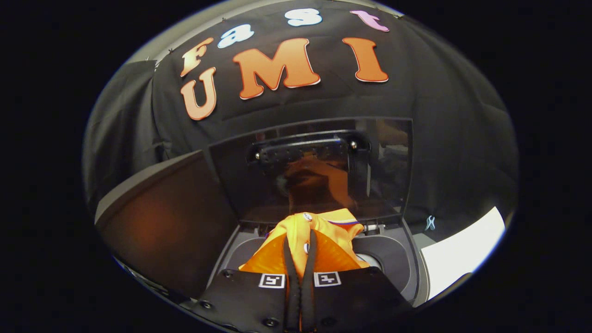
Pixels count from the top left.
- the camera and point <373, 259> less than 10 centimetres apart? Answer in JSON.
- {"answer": false}
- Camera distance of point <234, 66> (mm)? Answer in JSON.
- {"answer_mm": 508}
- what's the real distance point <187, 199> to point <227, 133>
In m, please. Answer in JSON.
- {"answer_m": 0.557}
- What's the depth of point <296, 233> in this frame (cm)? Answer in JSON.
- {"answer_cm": 12.6}
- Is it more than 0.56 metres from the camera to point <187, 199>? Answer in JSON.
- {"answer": false}
